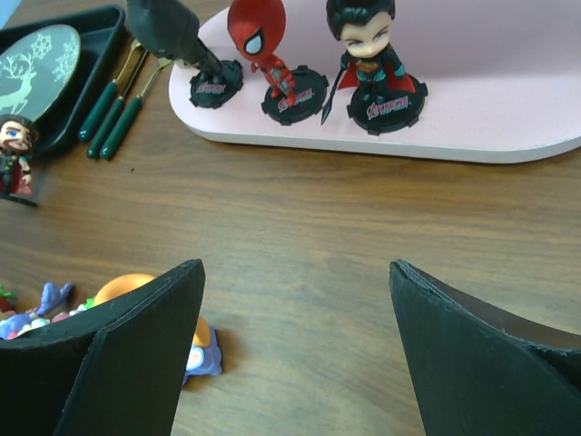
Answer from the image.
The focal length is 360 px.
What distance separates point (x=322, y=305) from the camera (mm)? 256
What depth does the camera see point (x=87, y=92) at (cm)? 42.5
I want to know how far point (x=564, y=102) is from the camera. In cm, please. 22.5
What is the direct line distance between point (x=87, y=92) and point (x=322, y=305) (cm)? 38.6
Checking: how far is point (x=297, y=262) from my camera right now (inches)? 10.8
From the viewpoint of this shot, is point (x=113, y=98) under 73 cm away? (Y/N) Y
